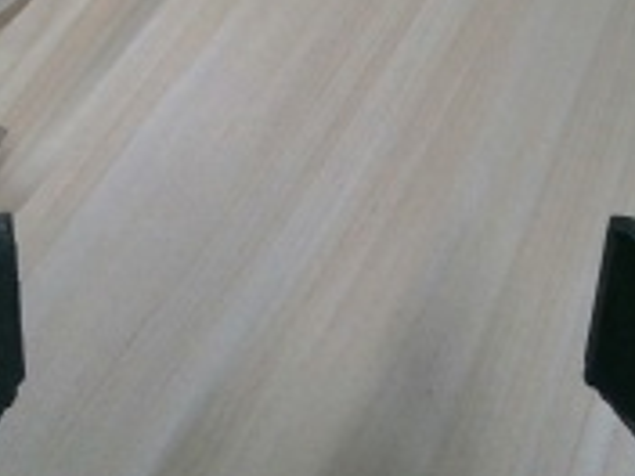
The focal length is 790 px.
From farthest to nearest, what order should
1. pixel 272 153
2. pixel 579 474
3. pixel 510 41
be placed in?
pixel 510 41 > pixel 272 153 > pixel 579 474

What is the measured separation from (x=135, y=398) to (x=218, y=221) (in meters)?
0.04

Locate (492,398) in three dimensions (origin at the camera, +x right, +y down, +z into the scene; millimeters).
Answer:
(31, 29, 145)

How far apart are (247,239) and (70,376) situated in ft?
0.14

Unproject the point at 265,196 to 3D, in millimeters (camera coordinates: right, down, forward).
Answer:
(-11, -9, 162)

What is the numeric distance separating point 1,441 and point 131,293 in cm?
3.5

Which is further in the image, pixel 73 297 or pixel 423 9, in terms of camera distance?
pixel 423 9

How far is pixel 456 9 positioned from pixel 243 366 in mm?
104

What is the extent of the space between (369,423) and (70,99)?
3.74 inches

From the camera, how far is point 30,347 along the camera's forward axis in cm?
14.2

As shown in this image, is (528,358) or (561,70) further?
(561,70)

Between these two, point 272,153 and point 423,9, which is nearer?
point 272,153

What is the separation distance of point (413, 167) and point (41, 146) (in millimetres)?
80

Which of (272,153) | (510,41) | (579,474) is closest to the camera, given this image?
(579,474)

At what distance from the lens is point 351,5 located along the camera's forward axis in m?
0.19

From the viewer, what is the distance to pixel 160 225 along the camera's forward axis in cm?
15.7

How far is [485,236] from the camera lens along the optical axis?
0.16m

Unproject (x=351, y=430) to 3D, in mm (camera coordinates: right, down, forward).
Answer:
(6, 34, 140)

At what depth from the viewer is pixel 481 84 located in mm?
181

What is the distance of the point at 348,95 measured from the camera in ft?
0.58

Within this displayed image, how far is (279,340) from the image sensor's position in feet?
0.48

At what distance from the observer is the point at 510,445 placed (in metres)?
0.14

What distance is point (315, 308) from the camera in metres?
0.15
